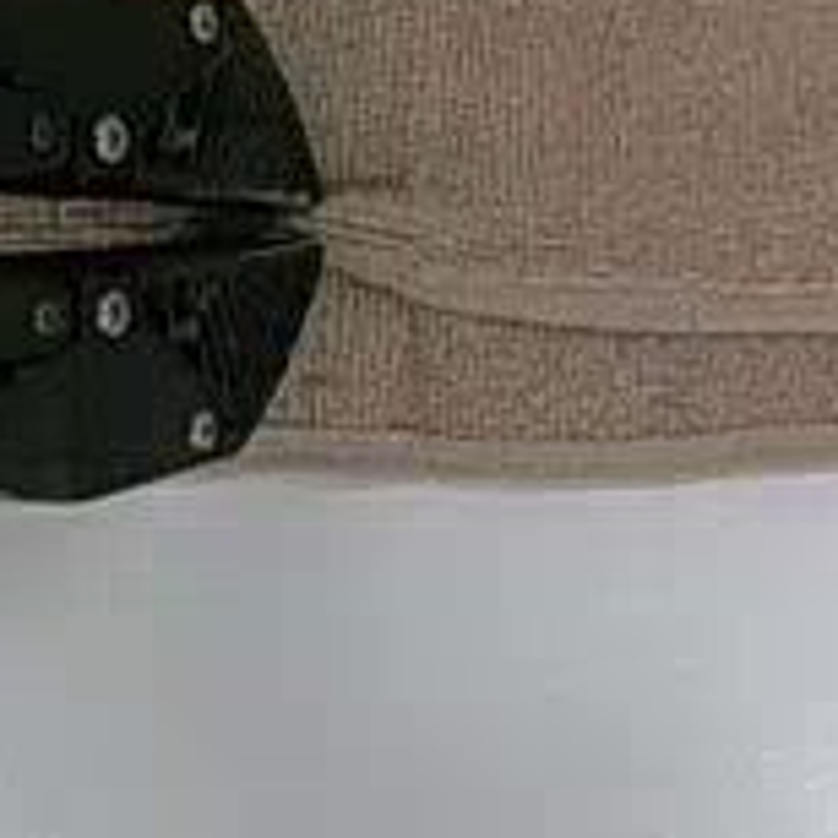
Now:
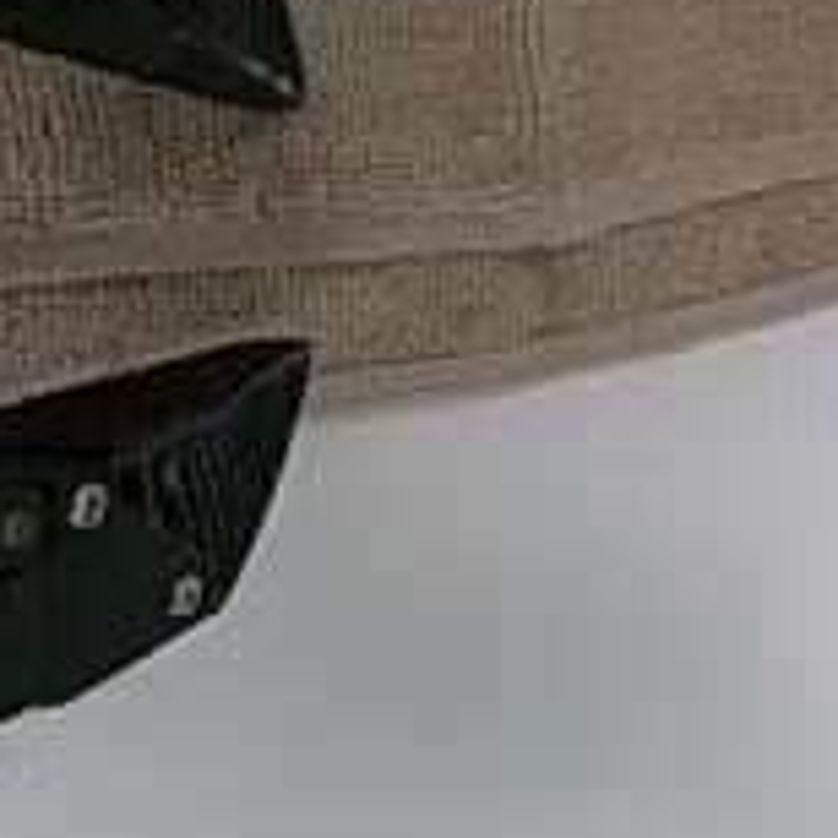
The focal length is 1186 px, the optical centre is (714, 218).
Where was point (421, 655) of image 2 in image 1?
out of view
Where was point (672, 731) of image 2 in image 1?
out of view
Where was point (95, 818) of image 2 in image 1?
out of view
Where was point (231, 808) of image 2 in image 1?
out of view
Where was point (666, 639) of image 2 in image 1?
out of view
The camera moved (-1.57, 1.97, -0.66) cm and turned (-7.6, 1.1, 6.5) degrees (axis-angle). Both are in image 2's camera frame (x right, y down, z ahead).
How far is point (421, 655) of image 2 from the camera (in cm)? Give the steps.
Match in image 1: out of view, so can't triangulate
Depth ≈ 23.8 cm
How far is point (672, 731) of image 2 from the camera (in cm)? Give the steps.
Match in image 1: out of view, so can't triangulate
Depth ≈ 26.4 cm
